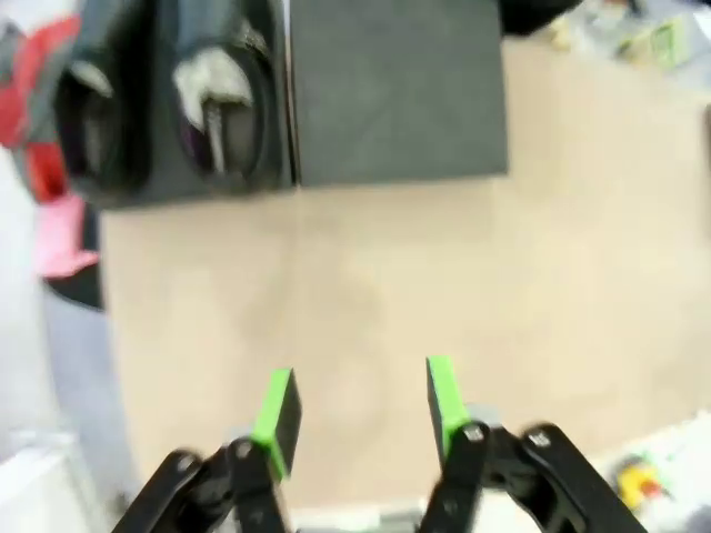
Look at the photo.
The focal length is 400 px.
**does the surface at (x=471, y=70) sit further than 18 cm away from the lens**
Yep.

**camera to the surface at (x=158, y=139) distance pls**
34.5 cm.

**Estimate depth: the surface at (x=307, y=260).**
43.5 cm.

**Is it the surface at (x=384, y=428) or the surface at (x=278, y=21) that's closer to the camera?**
The surface at (x=278, y=21).

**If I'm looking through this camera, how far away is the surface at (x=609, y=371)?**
47.1 cm.

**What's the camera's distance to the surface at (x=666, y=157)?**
47.6 cm.

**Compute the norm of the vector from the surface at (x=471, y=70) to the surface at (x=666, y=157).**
38.3 cm.

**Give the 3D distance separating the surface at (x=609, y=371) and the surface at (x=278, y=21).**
58.3 cm.

